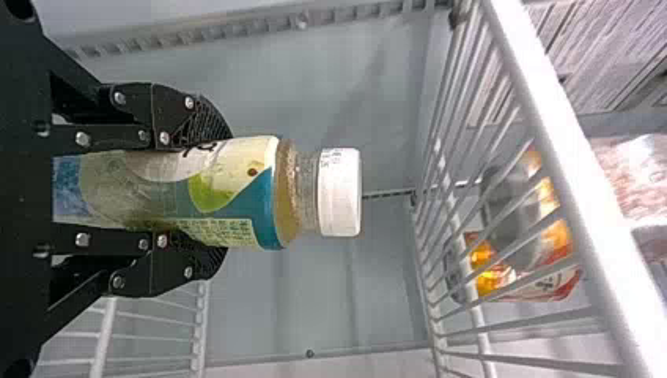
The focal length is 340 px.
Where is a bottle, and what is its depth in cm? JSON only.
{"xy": [244, 192], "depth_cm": 14.2}
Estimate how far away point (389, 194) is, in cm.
45.5
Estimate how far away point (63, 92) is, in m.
0.107
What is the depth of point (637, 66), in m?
0.275
